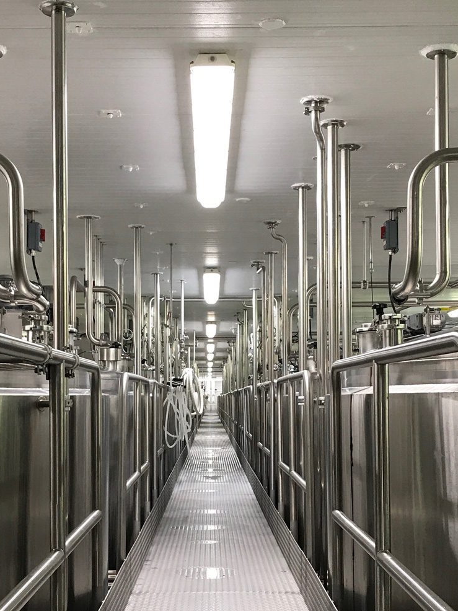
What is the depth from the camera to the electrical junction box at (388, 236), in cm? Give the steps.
Edge pixels: (389, 218), (390, 253)
Actual size across the view: about 28.7 cm
Size in the image = sqrt((390 - 389)^2 + (253 - 218)^2) = 35 px
Focal length: about 800 px
Distance from the camera = focal length * actual size / size in the image = 800 * 28.7 / 35 = 656.0 cm
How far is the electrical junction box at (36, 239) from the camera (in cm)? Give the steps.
Edge pixels: (33, 219), (33, 253)
Actual size across the view: about 26.0 cm
Size in the image = 253 - 219 = 34 px
Distance from the camera = focal length * actual size / size in the image = 800 * 26.0 / 34 = 611.8 cm
